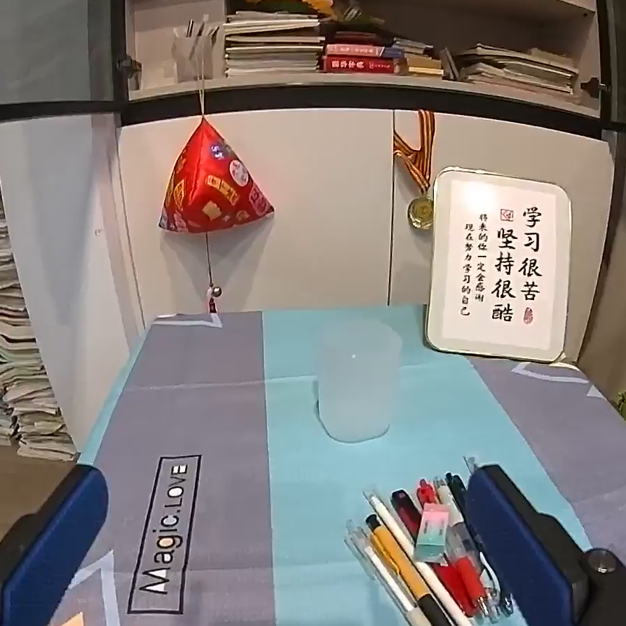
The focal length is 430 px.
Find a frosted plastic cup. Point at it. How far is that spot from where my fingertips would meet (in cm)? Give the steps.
Where the fingertips would meet: pixel (292, 457), depth ~ 13.1 cm
Frosted plastic cup: pixel (343, 408), depth ~ 37.8 cm
Ahead = object depth - fingertip depth = 37.8 - 13.1 = 24.7 cm
Right of the fingertips ~ 4.5 cm
Down from the fingertips ~ 2.1 cm
Distance = sqrt(ahead**2 + right**2 + down**2) = sqrt(24.7**2 + 4.5**2 + 2.1**2) = 25.2 cm
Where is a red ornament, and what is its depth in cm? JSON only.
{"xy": [214, 193], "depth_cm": 62.9}
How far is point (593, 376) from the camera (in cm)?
96.7
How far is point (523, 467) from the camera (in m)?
0.344
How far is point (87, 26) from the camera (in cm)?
53.3
